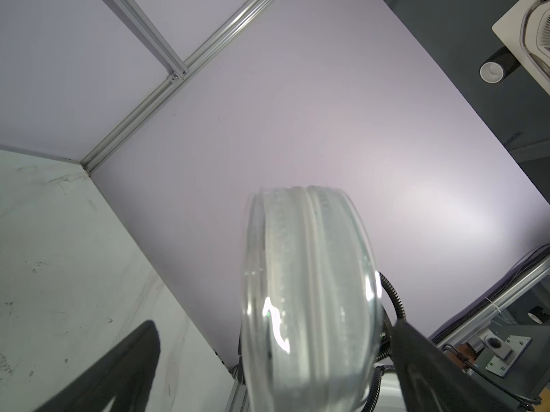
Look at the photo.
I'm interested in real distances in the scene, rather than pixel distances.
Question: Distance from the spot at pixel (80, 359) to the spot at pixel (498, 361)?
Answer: 0.918 m.

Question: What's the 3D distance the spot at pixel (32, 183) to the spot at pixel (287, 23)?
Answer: 0.737 m.

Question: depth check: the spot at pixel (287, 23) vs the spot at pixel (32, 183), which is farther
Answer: The spot at pixel (287, 23).

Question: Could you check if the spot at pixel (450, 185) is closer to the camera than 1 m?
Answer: Yep.

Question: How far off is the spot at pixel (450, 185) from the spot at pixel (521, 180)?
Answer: 0.186 m.

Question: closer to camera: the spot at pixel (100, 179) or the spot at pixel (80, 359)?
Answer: The spot at pixel (80, 359).

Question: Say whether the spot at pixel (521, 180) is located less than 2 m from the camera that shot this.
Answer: Yep.

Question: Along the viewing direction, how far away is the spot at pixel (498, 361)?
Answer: 0.591 m.

